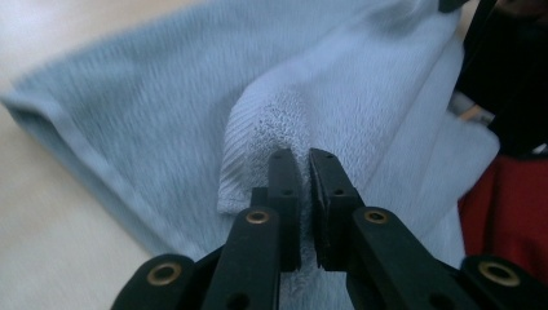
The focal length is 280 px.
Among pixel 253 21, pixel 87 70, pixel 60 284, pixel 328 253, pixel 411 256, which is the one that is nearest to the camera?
pixel 411 256

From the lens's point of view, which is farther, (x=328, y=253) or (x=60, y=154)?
(x=60, y=154)

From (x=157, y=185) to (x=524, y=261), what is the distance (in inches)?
10.63

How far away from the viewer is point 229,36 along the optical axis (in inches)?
7.66

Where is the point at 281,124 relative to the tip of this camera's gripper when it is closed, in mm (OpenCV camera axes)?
(-7, -20, 3)

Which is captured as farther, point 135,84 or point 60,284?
point 135,84

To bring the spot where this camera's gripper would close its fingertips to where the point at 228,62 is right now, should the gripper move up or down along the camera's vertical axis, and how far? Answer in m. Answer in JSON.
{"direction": "up", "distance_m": 0.069}

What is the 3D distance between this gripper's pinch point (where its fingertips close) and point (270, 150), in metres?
0.014

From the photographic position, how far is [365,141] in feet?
0.508

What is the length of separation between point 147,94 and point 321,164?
114 mm

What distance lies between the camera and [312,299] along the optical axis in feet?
0.364

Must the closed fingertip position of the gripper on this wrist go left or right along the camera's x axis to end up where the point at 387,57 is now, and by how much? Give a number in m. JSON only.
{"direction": "right", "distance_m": 0.075}

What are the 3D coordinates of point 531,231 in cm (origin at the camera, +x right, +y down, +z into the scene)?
(20.9, 6.2, 22.7)

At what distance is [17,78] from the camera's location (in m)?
0.146

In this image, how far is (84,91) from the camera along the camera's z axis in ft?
0.464

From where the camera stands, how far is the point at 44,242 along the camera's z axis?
11.3 cm

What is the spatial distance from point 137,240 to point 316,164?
0.077 m

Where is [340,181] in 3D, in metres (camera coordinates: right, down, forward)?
(0.020, 0.008, 0.086)

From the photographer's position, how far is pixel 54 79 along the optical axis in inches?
5.47

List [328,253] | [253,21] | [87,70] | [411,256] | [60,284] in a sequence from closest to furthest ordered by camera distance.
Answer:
1. [411,256]
2. [328,253]
3. [60,284]
4. [87,70]
5. [253,21]

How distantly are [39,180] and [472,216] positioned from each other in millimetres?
304

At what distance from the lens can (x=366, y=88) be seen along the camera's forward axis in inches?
7.31

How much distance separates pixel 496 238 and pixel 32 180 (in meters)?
0.313

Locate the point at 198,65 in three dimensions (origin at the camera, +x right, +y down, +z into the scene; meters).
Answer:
(-0.048, -0.057, 0.177)

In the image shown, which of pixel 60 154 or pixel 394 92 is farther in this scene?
pixel 394 92

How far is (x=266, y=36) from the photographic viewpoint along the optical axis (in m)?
0.207

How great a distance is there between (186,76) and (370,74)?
123mm
